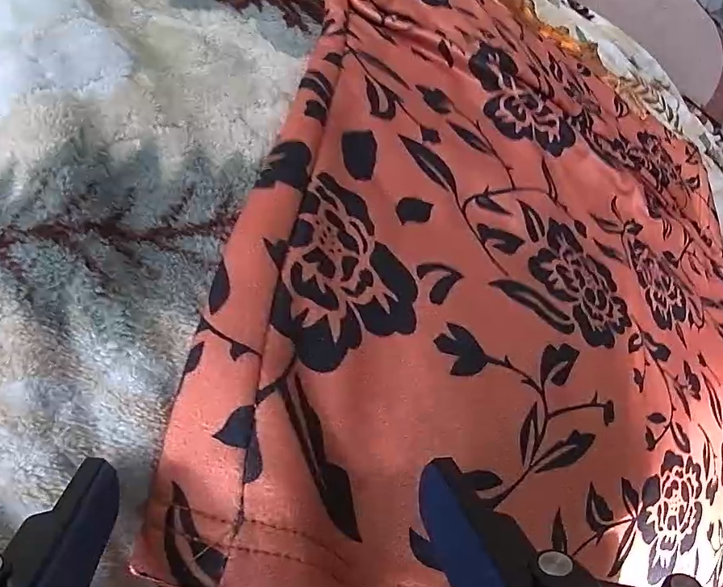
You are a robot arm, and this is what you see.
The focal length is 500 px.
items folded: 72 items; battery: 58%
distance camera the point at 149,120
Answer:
145 millimeters
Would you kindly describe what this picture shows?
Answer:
A piece of orange fabric with dark flowers and leaves lies on a fluffy, pale patterned blanket, with two dark gripper fingers at the bottom edge.
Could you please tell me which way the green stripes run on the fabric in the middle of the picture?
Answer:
The fabric in the middle doesn't have green stripes; it has a dark floral pattern.
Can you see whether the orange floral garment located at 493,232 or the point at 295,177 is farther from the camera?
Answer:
the orange floral garment located at 493,232
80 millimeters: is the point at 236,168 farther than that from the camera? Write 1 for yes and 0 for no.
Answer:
1
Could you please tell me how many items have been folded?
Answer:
72 items have been folded.
